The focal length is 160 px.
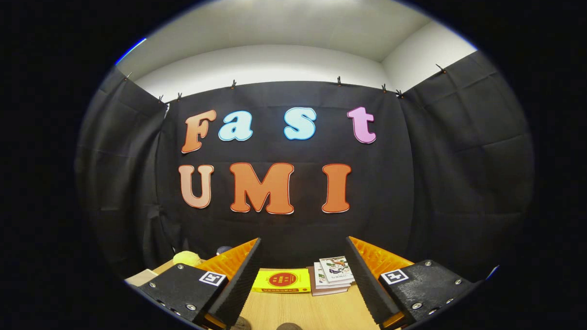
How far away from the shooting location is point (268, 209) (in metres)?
0.918

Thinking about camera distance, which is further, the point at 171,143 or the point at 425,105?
the point at 171,143

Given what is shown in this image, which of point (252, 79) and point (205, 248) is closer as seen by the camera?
point (205, 248)

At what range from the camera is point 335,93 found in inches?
44.82

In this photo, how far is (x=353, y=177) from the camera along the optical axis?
974 mm

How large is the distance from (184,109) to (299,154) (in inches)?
49.22

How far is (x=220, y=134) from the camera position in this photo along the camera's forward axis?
1.075 metres

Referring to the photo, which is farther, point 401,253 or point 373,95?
point 373,95

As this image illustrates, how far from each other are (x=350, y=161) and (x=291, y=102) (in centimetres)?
66.2

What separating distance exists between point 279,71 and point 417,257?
2446 millimetres

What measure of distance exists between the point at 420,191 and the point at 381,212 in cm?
39.1

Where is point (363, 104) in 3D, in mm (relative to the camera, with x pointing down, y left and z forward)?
(-572, -553, 1111)

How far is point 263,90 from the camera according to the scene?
45.15 inches

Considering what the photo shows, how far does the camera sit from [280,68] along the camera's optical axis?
4.881 feet

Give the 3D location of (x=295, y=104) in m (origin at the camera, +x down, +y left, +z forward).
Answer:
(-0.522, -0.007, 1.114)

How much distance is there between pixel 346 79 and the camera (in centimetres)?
149.2

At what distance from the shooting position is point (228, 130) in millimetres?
1078

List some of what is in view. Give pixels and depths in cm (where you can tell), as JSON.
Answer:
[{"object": "wooden table", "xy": [308, 317]}, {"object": "yellow box", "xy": [282, 281], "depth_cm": 55.2}]
